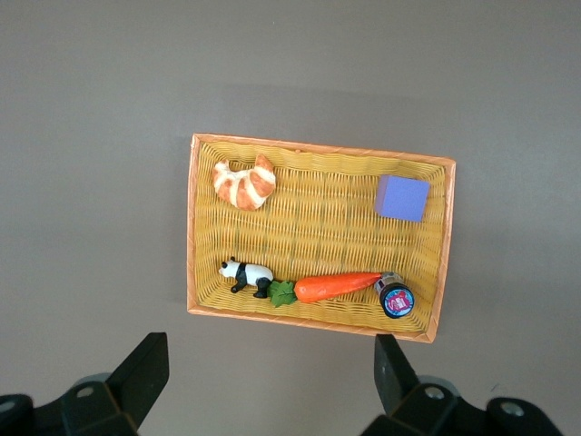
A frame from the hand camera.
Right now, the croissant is 15.9 in from the gripper tips.
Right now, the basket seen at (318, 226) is 17.2 in from the gripper tips.
